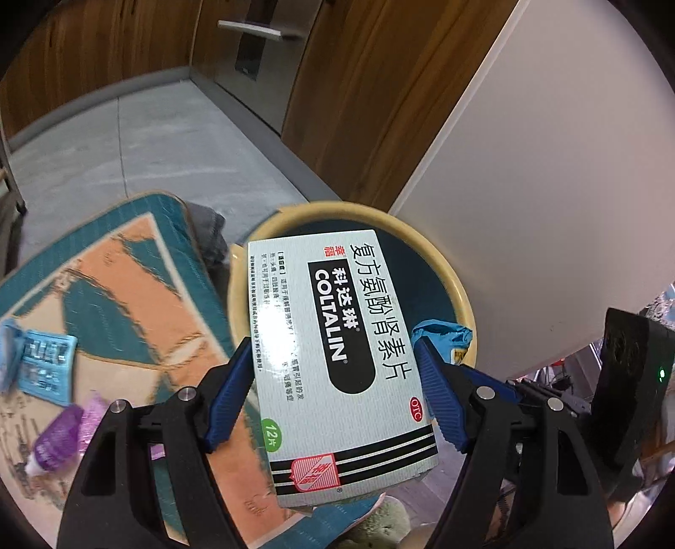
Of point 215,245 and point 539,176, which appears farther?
point 215,245

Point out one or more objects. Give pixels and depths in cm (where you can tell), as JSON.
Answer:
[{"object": "white-and-green medicine box", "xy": [338, 359], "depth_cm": 10.2}, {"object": "blue packet", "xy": [44, 362]}, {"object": "white wall", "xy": [548, 210], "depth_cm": 18.7}, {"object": "purple tube", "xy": [57, 439]}, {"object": "round bin", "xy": [457, 295], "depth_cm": 28.1}, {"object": "teal-and-orange patterned cloth", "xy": [126, 295], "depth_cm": 18.7}]

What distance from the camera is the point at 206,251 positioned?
350mm

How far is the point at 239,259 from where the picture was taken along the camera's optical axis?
8.43 inches

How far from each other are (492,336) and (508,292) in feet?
0.233

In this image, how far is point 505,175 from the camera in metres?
0.209

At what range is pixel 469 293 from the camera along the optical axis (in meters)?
0.300

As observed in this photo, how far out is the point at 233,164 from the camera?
675 mm

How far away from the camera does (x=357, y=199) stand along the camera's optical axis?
527mm

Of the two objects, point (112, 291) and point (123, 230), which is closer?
point (112, 291)

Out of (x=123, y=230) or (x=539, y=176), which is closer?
(x=539, y=176)

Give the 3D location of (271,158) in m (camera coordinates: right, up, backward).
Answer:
(-0.189, 0.358, -0.711)

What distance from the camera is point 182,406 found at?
0.208 ft

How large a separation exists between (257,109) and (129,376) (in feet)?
2.569

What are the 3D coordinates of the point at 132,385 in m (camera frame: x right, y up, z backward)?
(-0.167, -0.089, -0.152)

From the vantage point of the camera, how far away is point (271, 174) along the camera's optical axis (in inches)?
27.42

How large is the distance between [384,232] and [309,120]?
0.392 meters

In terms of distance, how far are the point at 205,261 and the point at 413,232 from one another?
0.970ft
